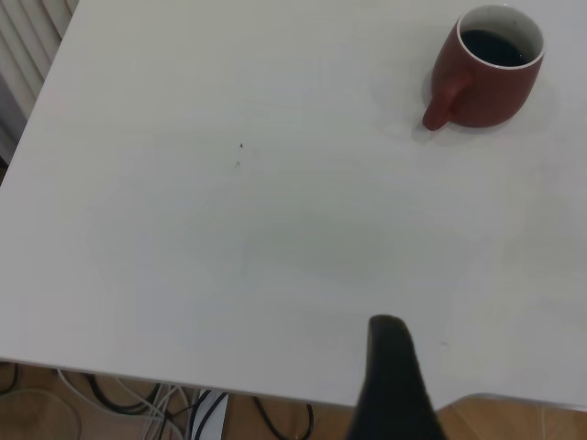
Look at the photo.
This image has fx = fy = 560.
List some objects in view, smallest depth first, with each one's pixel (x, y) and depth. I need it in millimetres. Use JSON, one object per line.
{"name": "red mug", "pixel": [470, 87], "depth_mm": 508}
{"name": "white radiator", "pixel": [32, 31], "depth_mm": 691}
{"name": "black cable", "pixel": [139, 408], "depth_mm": 1308}

